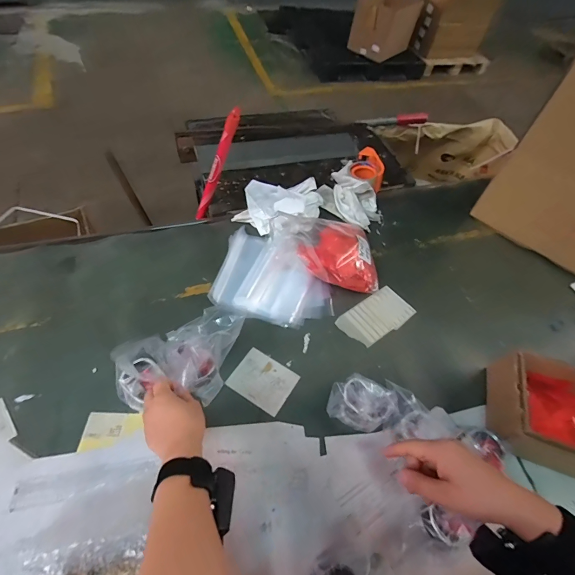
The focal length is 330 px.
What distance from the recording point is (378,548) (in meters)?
0.452

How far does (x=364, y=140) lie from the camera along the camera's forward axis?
1.034 metres

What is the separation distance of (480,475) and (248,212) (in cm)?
65.0

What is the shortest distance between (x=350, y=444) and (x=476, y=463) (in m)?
0.215

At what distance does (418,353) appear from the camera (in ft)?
2.123

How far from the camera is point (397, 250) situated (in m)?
0.788

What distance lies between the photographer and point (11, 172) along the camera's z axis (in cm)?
201.3

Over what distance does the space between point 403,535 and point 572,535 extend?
22.3 cm

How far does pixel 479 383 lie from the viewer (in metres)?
0.607

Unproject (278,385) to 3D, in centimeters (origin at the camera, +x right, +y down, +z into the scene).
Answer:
(-1.6, 17.3, 57.7)

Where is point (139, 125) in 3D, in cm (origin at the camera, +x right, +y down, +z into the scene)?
(-98.1, -107.3, 218.5)

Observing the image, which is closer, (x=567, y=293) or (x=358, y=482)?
(x=358, y=482)

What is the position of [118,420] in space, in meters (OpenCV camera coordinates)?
(-0.270, 0.212, 0.525)

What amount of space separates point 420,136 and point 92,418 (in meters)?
1.478

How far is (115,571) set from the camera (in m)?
0.361

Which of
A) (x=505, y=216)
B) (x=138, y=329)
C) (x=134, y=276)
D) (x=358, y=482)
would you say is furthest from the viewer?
(x=505, y=216)

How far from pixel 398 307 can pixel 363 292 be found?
8.1cm

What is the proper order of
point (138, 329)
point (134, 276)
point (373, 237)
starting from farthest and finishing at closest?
point (373, 237)
point (134, 276)
point (138, 329)

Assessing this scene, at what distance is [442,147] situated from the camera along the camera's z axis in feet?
4.822

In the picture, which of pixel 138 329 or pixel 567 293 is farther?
pixel 567 293

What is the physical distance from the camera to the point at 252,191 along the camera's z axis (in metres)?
0.857

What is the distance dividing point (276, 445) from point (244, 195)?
0.598 m

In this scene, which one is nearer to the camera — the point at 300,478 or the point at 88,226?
the point at 300,478
